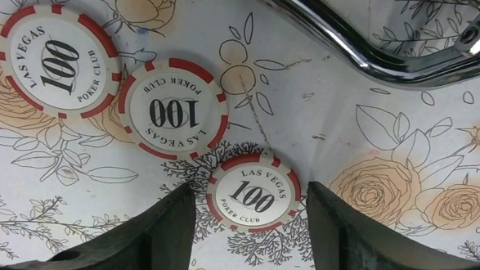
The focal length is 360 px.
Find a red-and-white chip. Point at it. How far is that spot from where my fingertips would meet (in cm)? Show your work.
Where the fingertips would meet: pixel (250, 190), depth ≈ 14.9 cm
Red-and-white chip: pixel (57, 51), depth ≈ 11.8 cm
Forward = object depth - fingertip depth = 11.8 - 14.9 = -3.1 cm
Right of the fingertips ≈ -6.5 cm
Down from the fingertips ≈ -5.0 cm
Total distance = sqrt(forward^2 + right^2 + down^2) = sqrt((-3.1)^2 + (-6.5)^2 + (-5.0)^2) = 8.8 cm
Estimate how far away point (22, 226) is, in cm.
15.9
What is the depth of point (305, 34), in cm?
12.0
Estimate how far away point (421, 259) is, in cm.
6.8
